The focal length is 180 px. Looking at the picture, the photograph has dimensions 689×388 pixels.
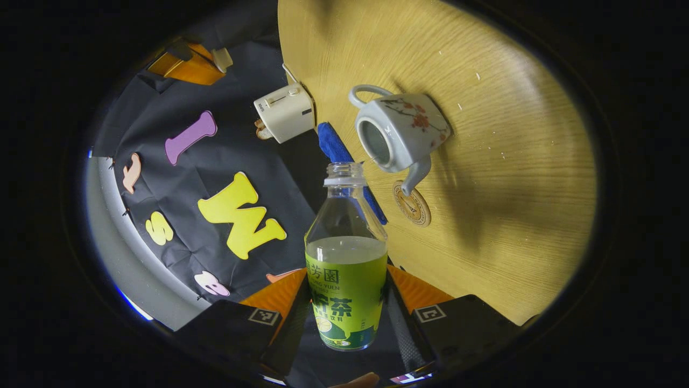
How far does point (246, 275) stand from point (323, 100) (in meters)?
0.806

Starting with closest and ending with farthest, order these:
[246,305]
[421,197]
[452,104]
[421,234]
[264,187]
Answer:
1. [246,305]
2. [452,104]
3. [421,197]
4. [421,234]
5. [264,187]

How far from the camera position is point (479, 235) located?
0.443 feet

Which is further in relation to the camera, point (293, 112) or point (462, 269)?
point (293, 112)

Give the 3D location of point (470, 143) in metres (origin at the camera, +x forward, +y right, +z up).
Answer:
(0.100, 0.099, 0.046)

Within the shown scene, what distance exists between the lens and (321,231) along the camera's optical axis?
3.97 inches

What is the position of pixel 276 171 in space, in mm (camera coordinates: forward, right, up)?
(558, -239, 99)

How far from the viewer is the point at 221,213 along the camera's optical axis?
53.3 centimetres

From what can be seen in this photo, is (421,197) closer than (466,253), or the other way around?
(466,253)

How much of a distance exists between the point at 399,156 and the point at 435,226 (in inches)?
6.83

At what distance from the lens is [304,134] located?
1.884ft

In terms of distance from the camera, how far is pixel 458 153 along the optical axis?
12.0cm

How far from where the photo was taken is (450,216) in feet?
0.582

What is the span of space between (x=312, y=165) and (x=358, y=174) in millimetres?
508

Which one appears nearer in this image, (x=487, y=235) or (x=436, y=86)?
(x=436, y=86)

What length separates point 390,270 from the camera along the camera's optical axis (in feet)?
0.395

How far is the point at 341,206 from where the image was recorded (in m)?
0.104

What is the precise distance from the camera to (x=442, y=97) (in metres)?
0.096

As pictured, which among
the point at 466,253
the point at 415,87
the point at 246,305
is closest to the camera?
the point at 246,305

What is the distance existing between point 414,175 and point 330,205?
68 millimetres

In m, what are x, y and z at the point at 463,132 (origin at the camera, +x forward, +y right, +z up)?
(0.101, 0.093, 0.057)

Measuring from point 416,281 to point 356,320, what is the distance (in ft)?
0.177

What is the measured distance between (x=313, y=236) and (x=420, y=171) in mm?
93
